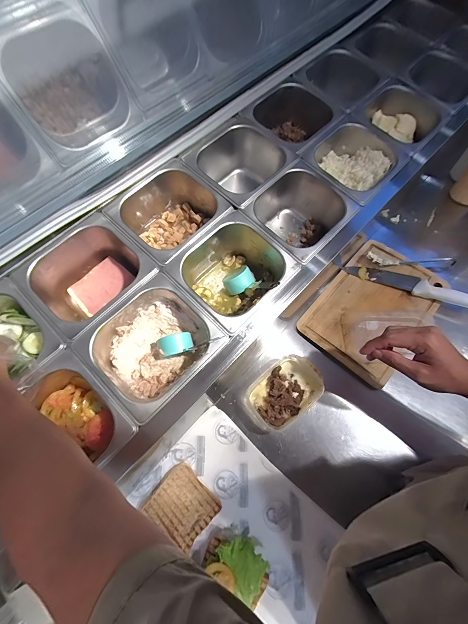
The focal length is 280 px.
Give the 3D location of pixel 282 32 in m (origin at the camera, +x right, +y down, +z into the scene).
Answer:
(0.129, -0.745, 0.736)

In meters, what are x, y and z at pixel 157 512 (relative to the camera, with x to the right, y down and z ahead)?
(-0.123, 0.325, 0.447)

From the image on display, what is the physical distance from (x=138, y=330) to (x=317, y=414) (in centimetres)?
35.4

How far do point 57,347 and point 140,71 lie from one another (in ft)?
1.91

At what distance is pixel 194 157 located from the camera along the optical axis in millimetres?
530

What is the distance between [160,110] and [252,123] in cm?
18.2

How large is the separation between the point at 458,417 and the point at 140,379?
55.5cm

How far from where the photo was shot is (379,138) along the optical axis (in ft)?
1.90

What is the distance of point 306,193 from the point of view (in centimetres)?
56.9

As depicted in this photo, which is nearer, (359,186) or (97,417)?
(97,417)

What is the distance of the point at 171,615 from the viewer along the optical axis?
5.90 inches

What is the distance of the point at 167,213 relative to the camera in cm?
56.6

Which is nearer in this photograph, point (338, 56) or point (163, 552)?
point (163, 552)

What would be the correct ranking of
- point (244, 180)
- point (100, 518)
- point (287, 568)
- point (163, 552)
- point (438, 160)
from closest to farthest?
point (163, 552), point (100, 518), point (287, 568), point (244, 180), point (438, 160)

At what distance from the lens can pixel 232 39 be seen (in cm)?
56.8

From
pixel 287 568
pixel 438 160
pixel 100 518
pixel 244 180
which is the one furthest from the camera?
pixel 438 160

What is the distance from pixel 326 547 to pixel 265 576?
10.0 centimetres

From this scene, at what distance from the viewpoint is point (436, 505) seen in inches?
9.34

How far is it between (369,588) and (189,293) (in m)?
0.37

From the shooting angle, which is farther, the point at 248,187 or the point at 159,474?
the point at 248,187

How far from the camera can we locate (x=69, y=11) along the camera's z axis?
1.347ft

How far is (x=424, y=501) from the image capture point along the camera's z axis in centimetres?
25.0

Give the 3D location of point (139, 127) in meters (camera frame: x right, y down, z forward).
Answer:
(-0.176, -0.343, 0.515)
